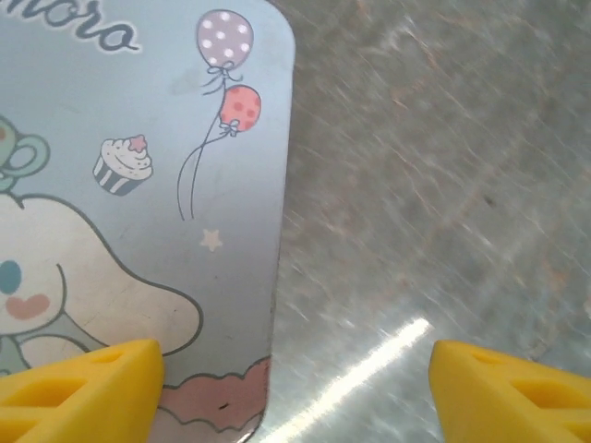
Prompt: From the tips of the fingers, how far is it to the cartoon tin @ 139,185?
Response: Roughly 6.0 cm

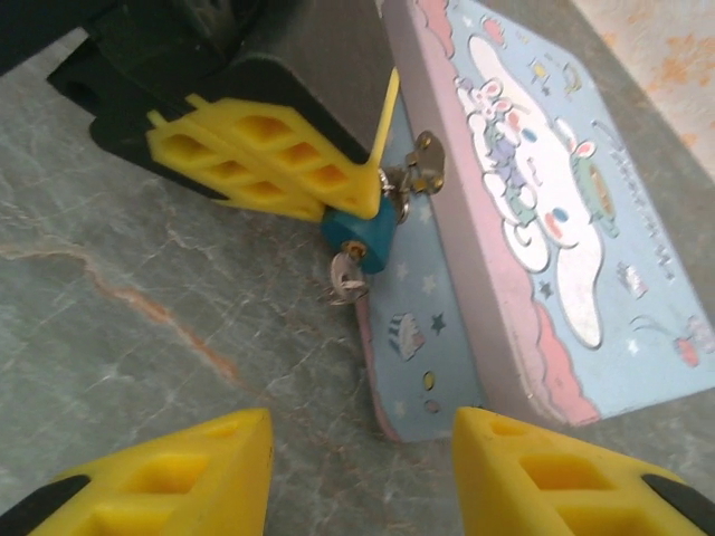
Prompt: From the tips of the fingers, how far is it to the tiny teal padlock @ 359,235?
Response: Roughly 5.4 cm

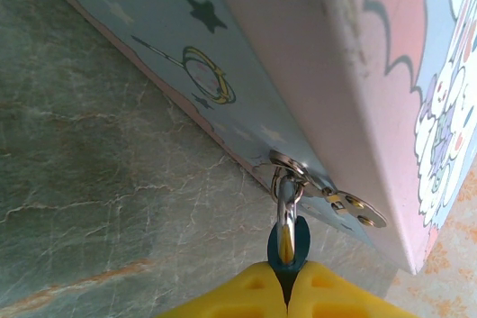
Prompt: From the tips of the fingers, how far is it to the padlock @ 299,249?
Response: Roughly 1.0 cm

